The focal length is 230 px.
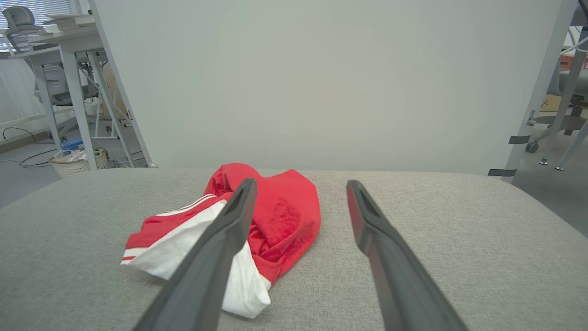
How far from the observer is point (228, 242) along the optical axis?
7.9 centimetres

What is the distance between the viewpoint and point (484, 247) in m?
0.28

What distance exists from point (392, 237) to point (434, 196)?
1.214 feet

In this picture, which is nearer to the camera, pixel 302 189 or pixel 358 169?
pixel 302 189

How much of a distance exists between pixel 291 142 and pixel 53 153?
8.163 feet

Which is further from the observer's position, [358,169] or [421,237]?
[358,169]

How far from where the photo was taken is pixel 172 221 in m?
0.29

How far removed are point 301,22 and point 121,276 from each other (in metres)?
0.60

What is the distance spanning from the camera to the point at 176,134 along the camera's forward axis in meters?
0.81

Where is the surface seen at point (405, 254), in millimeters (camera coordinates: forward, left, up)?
(68, -34, -27)

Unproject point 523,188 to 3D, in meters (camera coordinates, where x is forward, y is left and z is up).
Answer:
(1.077, -1.148, -0.110)

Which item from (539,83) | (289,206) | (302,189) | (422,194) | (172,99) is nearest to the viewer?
(289,206)

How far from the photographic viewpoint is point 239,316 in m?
0.22

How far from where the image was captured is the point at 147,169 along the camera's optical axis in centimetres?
56.7

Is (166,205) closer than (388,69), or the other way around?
(166,205)

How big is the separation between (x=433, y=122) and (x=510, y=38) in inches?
8.84

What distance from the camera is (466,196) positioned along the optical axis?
38.1 centimetres

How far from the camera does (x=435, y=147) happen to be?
23.73 inches

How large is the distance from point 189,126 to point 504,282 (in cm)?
84.1

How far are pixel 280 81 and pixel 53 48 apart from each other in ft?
4.31

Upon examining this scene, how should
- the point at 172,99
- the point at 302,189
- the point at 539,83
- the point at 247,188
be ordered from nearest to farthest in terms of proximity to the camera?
the point at 247,188
the point at 302,189
the point at 539,83
the point at 172,99

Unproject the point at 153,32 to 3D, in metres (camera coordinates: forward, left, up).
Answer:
(0.649, 0.413, 0.396)

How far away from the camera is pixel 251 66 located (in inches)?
24.66
